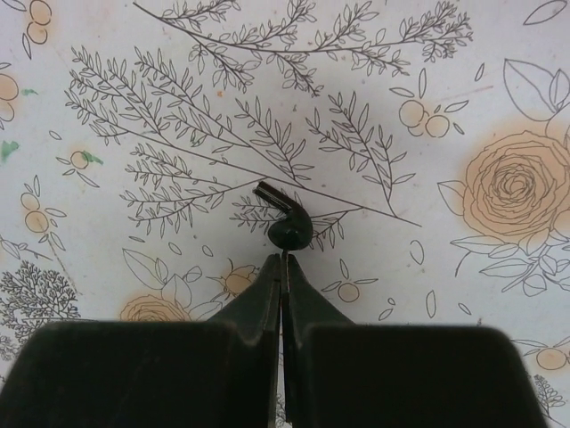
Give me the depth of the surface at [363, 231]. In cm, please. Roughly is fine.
It's about 14 cm away.
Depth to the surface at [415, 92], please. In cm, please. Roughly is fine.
Estimated at 12 cm.
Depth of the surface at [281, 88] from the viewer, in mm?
Around 132 mm.
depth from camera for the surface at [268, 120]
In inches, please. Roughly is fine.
It's 5 in away.
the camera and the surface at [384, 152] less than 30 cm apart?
yes
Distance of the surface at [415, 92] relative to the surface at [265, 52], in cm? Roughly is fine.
About 6 cm, straight-line.
